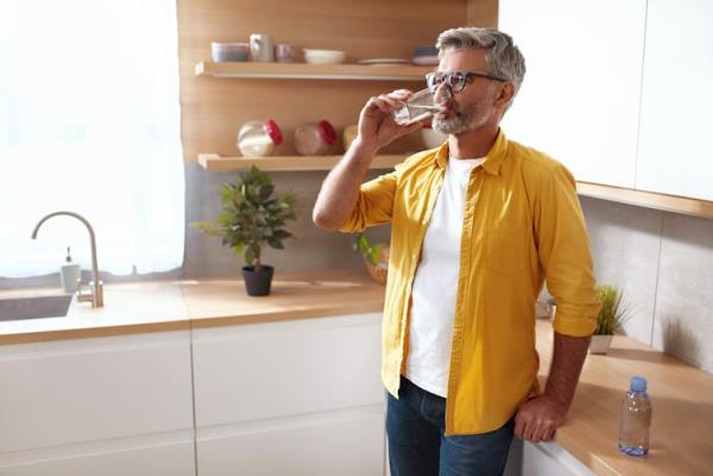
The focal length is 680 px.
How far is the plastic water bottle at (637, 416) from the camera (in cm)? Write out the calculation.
Edge pixels: (639, 376), (633, 456)
Physical size ≈ 16.4 cm
Size in the image = sqrt((639 - 633)^2 + (456 - 376)^2) = 80 px
Distance = focal length * physical size / size in the image = 680 * 16.4 / 80 = 139.4 cm
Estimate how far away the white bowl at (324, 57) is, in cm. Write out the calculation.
Edge pixels: (303, 56), (346, 57)
Physical size ≈ 15.8 cm
Size in the image = sqrt((346 - 303)^2 + (57 - 56)^2) = 43 px
Distance = focal length * physical size / size in the image = 680 * 15.8 / 43 = 249.9 cm
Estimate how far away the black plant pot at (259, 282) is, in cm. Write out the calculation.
Edge pixels: (241, 271), (274, 271)
Physical size ≈ 12.0 cm
Size in the image = 274 - 241 = 33 px
Distance = focal length * physical size / size in the image = 680 * 12.0 / 33 = 247.3 cm
